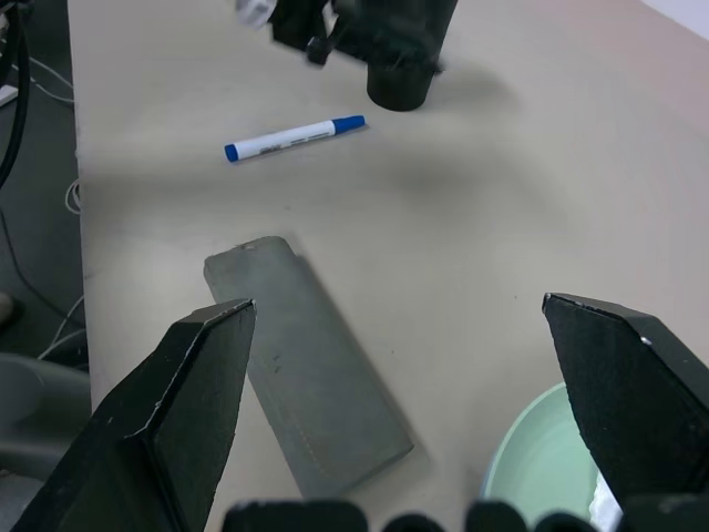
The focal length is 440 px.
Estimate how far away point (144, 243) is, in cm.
30.0
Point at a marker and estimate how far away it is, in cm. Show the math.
Pixel: (242, 150)
Opposite edges: (227, 154), (363, 120)
Size in the image = √((363 − 227)² + (154 − 120)²) = 140 px
Physical size ≈ 11.8 cm
Depth = focal length × physical size / size in the image = 440 × 11.8 / 140 = 37.1 cm
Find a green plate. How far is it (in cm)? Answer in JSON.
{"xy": [543, 471], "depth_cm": 21.6}
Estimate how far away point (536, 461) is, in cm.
21.8
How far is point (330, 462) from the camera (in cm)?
21.1
